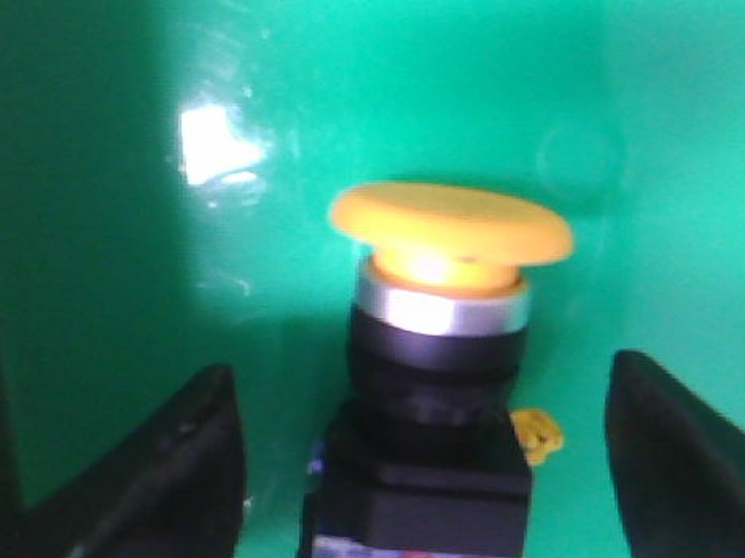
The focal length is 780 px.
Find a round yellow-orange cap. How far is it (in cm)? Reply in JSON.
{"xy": [457, 240], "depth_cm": 11.2}
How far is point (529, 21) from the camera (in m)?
0.133
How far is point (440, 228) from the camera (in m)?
0.115
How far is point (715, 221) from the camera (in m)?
0.139
